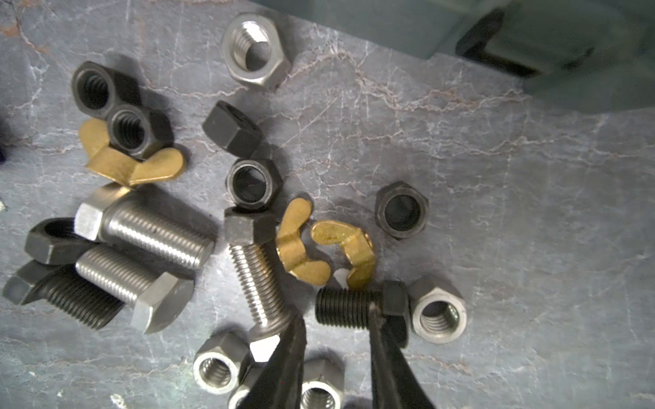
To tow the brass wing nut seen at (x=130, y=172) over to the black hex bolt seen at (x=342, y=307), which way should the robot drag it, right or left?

right

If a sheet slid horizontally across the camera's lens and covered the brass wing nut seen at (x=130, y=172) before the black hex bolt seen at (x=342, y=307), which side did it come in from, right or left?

left

